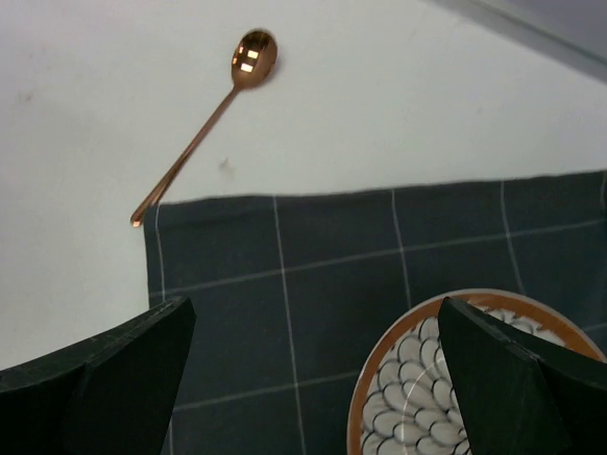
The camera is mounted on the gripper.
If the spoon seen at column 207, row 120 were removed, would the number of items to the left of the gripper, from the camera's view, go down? yes
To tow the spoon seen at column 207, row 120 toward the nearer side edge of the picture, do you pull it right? no
